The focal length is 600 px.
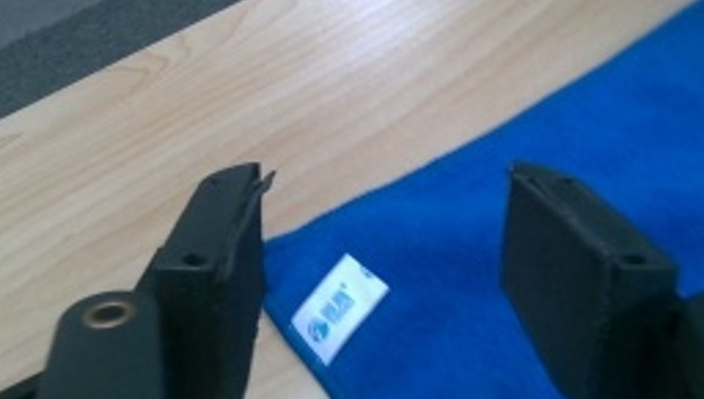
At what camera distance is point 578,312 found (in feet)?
0.26

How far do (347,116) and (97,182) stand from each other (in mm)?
119

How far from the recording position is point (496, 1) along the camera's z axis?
320mm

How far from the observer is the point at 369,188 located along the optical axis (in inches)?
10.16

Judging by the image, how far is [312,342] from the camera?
218mm

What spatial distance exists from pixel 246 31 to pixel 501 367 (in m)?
0.21

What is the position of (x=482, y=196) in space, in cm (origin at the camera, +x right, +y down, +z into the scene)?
(5.3, -0.1, 24.9)

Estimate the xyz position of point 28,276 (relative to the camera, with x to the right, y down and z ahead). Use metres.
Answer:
(-0.135, 0.032, 0.243)

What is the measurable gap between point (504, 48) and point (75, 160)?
217 millimetres

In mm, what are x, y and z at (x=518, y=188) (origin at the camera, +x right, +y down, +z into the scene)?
(27, -2, 99)

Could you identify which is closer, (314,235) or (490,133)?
(314,235)

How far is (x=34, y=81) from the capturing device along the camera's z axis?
114.8 centimetres

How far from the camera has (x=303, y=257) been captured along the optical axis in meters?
0.23

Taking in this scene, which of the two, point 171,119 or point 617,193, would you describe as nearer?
point 617,193

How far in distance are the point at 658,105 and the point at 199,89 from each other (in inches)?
8.53

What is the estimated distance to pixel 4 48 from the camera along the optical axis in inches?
47.69

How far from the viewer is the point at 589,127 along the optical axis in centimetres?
26.8

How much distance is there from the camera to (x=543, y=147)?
0.26 metres

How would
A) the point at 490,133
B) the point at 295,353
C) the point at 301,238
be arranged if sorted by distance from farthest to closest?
the point at 490,133
the point at 301,238
the point at 295,353

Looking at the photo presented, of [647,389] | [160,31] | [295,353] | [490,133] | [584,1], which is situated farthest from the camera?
[160,31]

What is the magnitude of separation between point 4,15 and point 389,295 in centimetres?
138.8

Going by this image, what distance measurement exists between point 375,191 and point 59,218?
140 millimetres

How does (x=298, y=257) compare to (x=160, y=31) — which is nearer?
(x=298, y=257)
